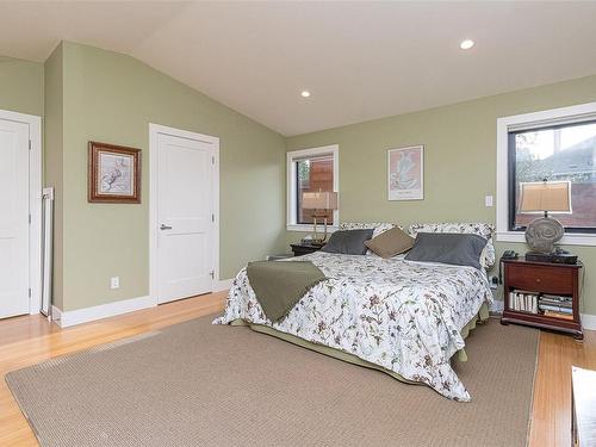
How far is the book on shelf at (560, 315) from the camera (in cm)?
296.1
